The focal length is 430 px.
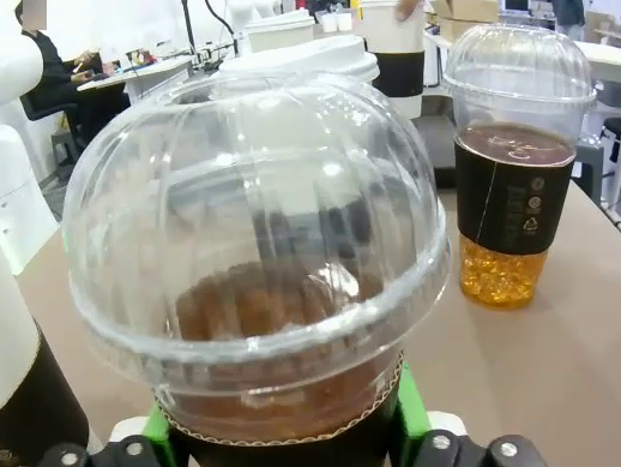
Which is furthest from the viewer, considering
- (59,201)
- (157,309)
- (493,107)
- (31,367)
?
(59,201)

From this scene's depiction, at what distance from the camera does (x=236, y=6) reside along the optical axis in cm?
198.4

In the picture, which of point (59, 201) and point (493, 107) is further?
point (59, 201)

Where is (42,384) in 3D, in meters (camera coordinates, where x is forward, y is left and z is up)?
(0.146, 0.109, -0.060)

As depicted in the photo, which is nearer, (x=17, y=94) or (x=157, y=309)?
(x=157, y=309)

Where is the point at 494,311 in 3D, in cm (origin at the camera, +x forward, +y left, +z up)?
(27.0, -12.4, -5.1)

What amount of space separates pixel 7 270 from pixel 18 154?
590 millimetres

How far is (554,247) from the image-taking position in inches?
12.80

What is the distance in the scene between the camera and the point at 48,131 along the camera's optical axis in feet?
10.415

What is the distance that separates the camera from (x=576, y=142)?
0.206 meters

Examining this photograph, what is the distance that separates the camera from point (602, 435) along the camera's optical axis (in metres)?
0.175

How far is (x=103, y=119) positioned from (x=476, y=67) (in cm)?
302.7

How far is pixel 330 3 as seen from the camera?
2.169m

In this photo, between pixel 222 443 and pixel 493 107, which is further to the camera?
pixel 493 107

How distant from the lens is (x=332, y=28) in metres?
2.155

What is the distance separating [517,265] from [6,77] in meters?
0.706

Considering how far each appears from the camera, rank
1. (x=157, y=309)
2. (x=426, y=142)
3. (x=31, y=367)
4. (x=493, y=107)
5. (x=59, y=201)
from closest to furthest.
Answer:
1. (x=157, y=309)
2. (x=31, y=367)
3. (x=493, y=107)
4. (x=426, y=142)
5. (x=59, y=201)

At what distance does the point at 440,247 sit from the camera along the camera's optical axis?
94 millimetres

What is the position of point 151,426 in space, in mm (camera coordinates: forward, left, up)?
(104, 43, -52)

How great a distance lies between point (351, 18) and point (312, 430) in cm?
250.1

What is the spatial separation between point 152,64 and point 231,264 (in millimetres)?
2368

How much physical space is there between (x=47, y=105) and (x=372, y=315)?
3.094m

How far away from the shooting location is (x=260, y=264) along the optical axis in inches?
3.09
